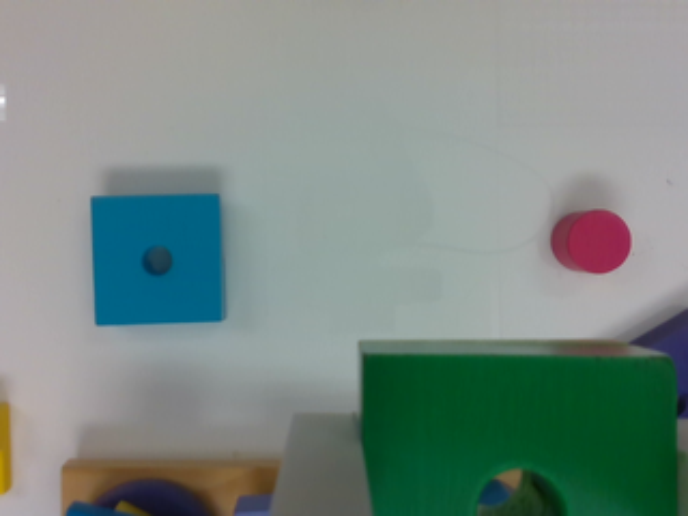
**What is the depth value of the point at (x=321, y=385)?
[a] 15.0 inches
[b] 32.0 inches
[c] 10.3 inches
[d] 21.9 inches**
a

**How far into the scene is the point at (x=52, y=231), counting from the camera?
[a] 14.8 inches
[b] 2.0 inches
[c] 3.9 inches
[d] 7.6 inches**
a

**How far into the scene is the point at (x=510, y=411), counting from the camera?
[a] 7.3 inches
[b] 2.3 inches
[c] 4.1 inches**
c

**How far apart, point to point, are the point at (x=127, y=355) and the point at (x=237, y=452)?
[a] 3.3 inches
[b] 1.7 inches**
a

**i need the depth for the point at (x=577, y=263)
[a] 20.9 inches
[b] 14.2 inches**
b

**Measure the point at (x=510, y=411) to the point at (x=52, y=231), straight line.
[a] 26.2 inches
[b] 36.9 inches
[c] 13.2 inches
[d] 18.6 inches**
c

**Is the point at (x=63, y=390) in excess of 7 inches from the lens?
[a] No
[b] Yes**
b

